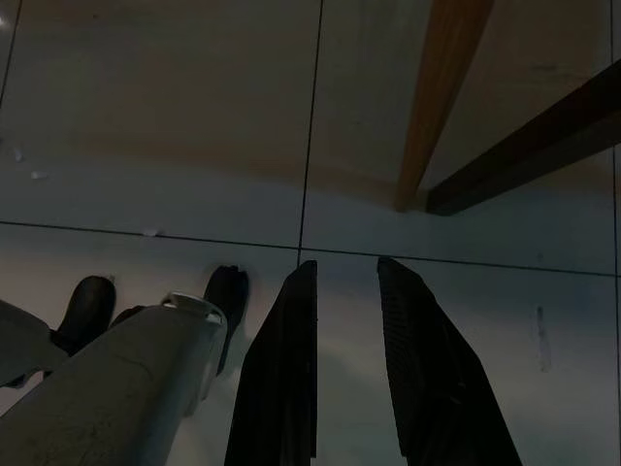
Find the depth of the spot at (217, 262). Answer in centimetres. It's about 67.9 cm away.
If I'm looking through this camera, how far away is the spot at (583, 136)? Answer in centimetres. That's 36.1 cm.
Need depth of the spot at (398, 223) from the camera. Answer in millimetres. Roughly 696 mm from the viewpoint.
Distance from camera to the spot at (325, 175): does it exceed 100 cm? nope
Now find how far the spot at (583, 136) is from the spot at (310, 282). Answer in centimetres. Close to 38.6 cm.
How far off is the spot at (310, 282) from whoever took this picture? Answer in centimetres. 8.9 cm, roughly.
